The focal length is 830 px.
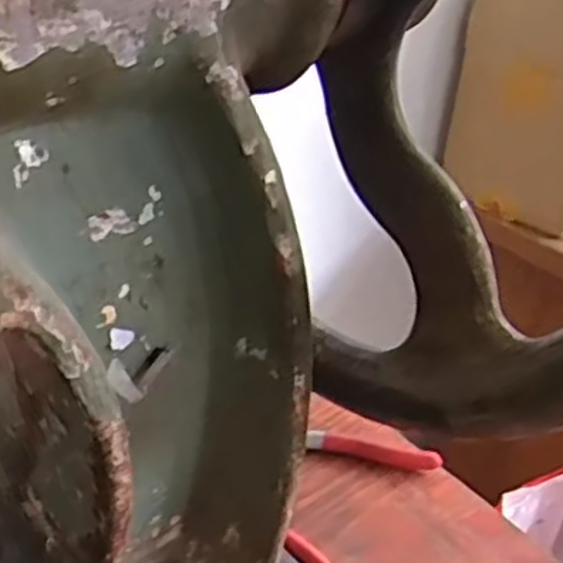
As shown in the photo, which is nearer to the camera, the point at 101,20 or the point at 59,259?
the point at 101,20

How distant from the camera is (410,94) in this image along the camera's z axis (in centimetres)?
87.7

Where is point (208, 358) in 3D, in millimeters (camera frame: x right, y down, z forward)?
(-36, 39, 404)

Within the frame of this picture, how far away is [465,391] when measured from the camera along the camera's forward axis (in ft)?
1.146

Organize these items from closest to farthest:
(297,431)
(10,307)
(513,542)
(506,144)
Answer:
1. (10,307)
2. (297,431)
3. (513,542)
4. (506,144)

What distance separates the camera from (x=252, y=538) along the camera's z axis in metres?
0.420

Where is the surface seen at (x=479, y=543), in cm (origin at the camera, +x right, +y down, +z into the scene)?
(12.0, 16.0, 49.9)

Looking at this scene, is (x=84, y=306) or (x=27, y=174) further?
(x=84, y=306)

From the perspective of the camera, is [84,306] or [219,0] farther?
[84,306]

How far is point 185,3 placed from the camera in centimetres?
27.4

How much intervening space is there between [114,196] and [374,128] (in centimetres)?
11.4

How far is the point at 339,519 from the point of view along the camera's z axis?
0.505 metres

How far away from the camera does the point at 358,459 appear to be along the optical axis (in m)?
0.549

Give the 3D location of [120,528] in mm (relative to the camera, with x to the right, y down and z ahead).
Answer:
(-66, 101, 326)

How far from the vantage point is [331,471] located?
0.540 meters

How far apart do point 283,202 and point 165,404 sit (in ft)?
0.411

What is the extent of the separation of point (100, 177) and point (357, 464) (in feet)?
0.997

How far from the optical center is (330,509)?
0.512m

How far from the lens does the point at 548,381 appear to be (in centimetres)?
31.2

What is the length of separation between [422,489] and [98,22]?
1.240 feet

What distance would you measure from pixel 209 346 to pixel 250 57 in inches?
5.73

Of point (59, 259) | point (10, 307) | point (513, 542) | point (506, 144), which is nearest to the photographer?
point (10, 307)

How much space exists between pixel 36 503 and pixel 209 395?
0.100 meters
